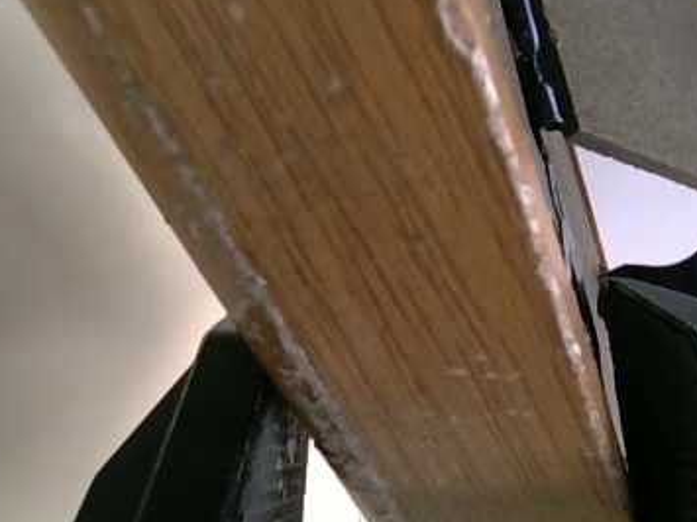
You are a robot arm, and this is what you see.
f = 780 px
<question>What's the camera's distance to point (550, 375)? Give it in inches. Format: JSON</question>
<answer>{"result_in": 2.4}</answer>
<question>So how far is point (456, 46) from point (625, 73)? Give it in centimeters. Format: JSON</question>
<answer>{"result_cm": 4.8}</answer>
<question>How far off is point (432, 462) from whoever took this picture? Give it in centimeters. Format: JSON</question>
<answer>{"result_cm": 6.8}</answer>
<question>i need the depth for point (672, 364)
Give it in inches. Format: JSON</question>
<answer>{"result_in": 2.8}</answer>
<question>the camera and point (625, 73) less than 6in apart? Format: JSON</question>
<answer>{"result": true}</answer>
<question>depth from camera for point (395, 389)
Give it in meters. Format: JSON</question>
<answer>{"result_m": 0.066}</answer>
